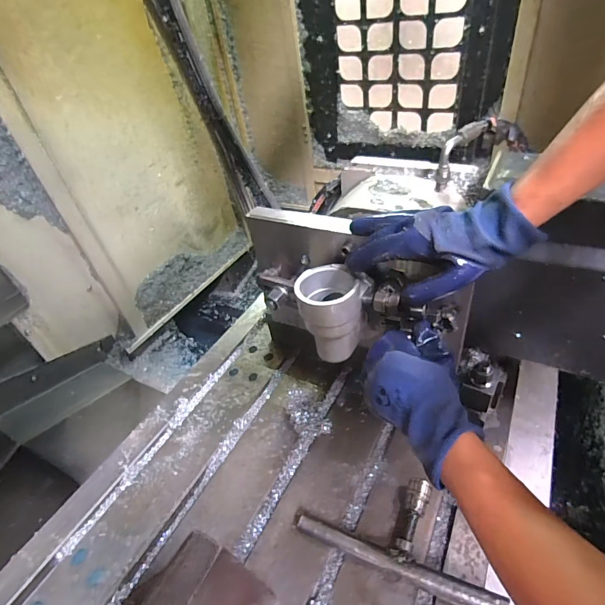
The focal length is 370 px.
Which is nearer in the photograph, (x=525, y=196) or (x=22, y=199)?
(x=525, y=196)

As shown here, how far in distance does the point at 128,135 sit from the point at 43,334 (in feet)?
1.983

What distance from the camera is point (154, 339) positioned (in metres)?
1.373

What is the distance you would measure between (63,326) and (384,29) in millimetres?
1237

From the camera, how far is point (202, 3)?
121.5 centimetres

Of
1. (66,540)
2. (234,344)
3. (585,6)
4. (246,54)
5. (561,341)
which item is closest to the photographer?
(561,341)

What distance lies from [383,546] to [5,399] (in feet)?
3.409

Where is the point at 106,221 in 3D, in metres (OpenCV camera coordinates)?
(-0.563, -0.232, 1.137)

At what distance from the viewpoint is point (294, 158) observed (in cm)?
147.5

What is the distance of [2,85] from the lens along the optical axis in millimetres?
867

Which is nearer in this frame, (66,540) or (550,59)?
(66,540)

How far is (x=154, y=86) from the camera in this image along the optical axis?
3.833 ft

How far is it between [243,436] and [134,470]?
0.536ft

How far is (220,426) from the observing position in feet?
1.997

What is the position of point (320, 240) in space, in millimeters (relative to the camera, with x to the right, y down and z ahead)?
(24, -77, 473)

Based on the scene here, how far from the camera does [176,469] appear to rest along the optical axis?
1.833ft

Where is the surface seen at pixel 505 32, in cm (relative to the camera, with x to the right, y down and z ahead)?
(53.3, -70.4, 95.5)

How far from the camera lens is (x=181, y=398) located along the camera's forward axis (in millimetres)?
658

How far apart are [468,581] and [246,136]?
152.4 cm

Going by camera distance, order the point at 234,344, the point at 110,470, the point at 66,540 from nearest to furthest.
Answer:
the point at 66,540
the point at 110,470
the point at 234,344

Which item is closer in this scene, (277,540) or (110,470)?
(277,540)

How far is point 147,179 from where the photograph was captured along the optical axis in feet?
4.017

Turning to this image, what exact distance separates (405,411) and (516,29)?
1113 millimetres
